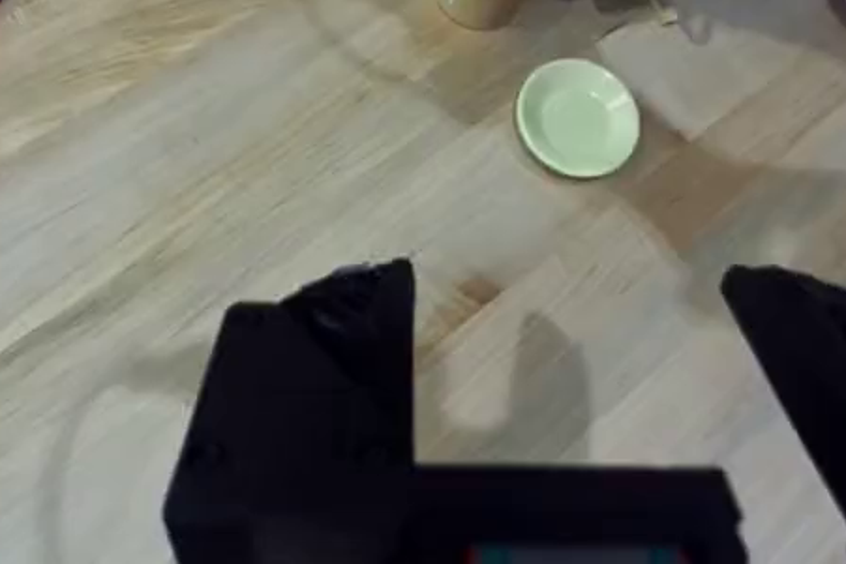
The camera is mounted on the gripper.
**Question:** need width of the pale yellow-green plate
Measure in mm.
**Answer:** ~79mm.

**Question:** Where along the depth axis is the pale yellow-green plate, counting from the camera in mm?
**Answer:** ~433mm.

